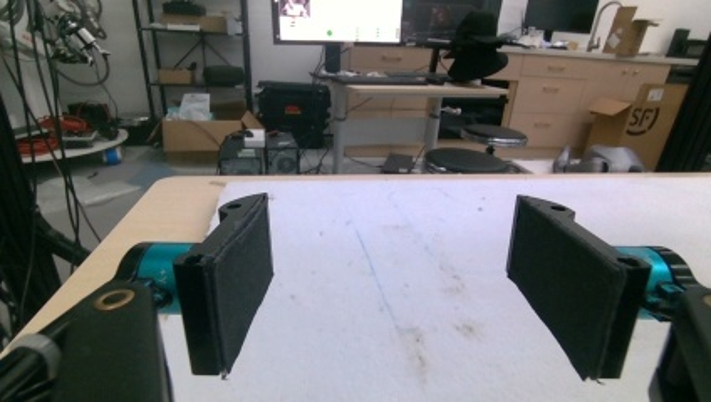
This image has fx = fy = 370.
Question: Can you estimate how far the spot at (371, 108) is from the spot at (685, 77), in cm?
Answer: 263.2 centimetres

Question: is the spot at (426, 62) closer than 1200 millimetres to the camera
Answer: no

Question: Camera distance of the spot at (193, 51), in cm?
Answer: 286.6 centimetres

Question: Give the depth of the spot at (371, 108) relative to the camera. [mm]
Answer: 2616 millimetres

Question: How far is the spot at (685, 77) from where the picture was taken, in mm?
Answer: 2965 millimetres

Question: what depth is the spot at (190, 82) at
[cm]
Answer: 269.2 centimetres

